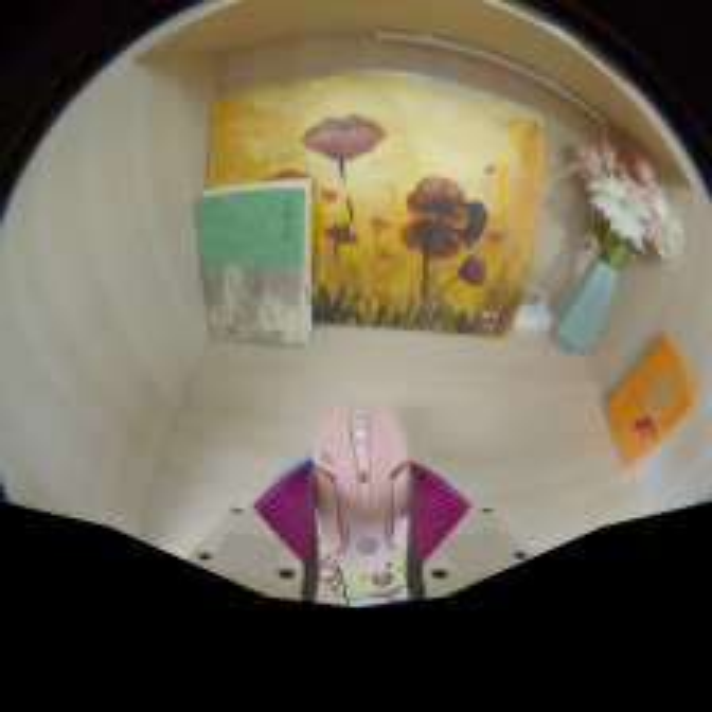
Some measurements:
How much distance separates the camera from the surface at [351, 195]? around 33.1 centimeters
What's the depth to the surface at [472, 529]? around 8.0 centimeters
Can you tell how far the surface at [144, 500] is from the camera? around 22.6 centimeters
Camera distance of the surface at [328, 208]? around 34.4 centimeters
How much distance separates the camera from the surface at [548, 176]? around 30.9 centimeters
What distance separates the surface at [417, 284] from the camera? around 39.8 centimeters
